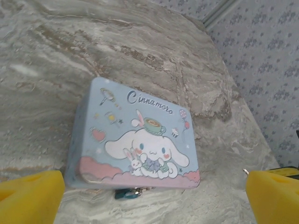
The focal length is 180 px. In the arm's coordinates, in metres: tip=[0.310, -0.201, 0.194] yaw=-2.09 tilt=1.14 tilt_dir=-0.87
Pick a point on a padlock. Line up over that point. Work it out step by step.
Padlock: at (127, 193)
Going straight down, the gripper lands at: (64, 208)
Gap right in the picture ≈ 0.067 m
Gap up in the picture ≈ 0.020 m
Picture right, in the arm's axes = (cos(yaw), sin(yaw)) = (cos(-2.09), sin(-2.09)) = (-0.496, -0.868)
Picture up, in the arm's axes = (-sin(yaw), cos(yaw)) = (0.868, -0.496)
Move = gap right · picture right + gap up · picture up = 0.067 · (-0.496, -0.868) + 0.020 · (0.868, -0.496) = (-0.016, -0.068) m
Target = tip + move = (0.310, -0.201) + (-0.016, -0.068) = (0.294, -0.269) m
Distance to move = √((-0.016)² + (-0.068)²) = 0.070 m
Already lined up (within 0.02 m)? 0.070 ≥ 0.02, so no
